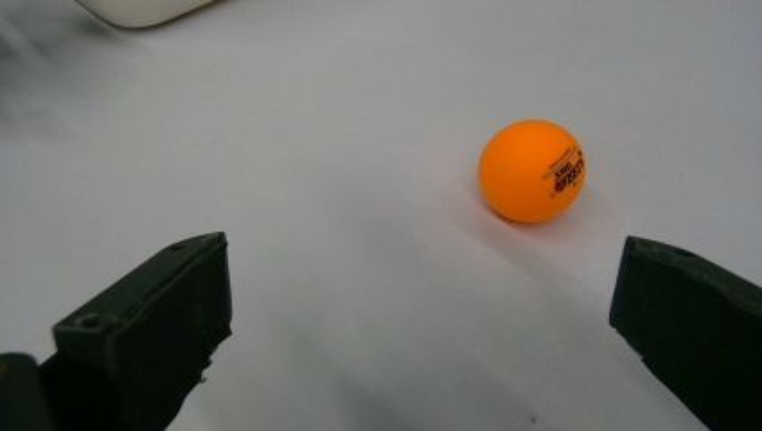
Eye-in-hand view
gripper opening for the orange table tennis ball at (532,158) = 4 centimetres
